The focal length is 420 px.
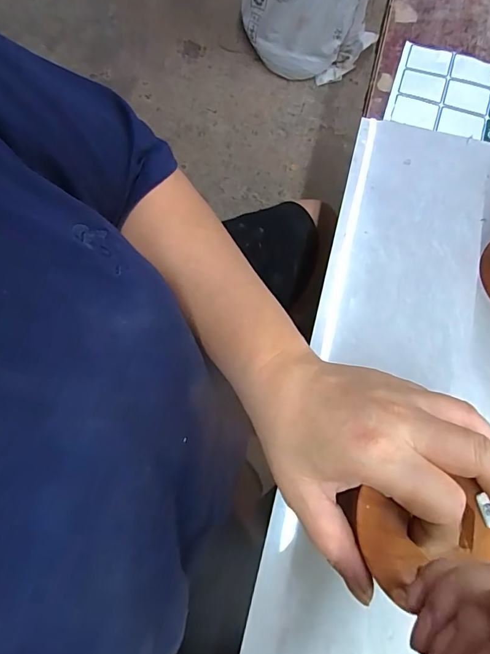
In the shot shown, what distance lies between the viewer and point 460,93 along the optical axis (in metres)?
0.365

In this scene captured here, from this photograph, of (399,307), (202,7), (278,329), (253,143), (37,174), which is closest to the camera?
(37,174)

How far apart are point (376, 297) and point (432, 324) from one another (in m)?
0.047

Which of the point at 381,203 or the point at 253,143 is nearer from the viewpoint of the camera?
the point at 381,203

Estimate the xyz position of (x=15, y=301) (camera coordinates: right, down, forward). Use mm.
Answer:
(-83, -11, 159)

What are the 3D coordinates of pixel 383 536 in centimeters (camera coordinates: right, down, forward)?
(6.6, 9.5, 20.9)

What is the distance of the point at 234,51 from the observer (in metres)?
1.190

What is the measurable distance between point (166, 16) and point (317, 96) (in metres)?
0.661

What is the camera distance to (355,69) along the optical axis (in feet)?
3.726

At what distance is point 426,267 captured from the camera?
326 mm

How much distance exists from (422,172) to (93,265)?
29.2 centimetres

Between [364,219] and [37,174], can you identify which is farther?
[364,219]

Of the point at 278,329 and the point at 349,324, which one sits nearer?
the point at 278,329

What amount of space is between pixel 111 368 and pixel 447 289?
0.261m

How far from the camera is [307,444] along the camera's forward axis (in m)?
0.206

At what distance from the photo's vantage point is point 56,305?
172 millimetres

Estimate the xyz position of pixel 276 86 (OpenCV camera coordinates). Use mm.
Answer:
(99, -732, 1167)

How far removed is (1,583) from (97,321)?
9.2 centimetres

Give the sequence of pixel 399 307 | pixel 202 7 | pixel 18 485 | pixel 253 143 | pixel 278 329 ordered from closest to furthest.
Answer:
pixel 18 485, pixel 278 329, pixel 399 307, pixel 253 143, pixel 202 7

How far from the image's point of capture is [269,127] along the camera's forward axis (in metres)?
1.145

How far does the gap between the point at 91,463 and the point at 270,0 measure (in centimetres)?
124.8

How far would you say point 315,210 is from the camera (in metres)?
0.575

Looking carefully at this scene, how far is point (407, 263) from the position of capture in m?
0.328
